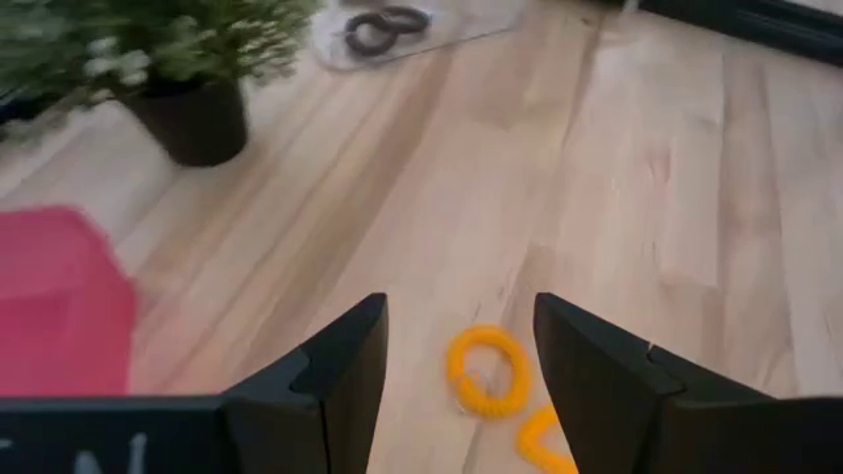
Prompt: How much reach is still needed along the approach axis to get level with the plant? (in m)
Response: 0.104 meters

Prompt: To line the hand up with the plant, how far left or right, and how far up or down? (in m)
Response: Left by 0.157 meters, up by 0.070 meters

